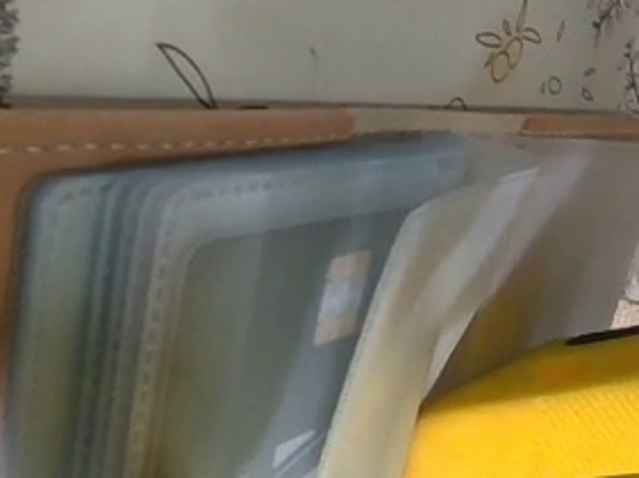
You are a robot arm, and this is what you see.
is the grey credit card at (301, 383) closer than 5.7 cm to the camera no
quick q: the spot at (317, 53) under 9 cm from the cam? no
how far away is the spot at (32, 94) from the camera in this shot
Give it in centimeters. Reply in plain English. The spot at (32, 94) sits about 8 cm away.
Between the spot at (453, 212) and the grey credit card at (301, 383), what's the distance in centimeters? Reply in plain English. Best guess: 4 cm.
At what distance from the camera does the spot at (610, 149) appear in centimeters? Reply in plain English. Estimated at 17 cm.
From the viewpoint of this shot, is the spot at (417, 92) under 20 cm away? yes
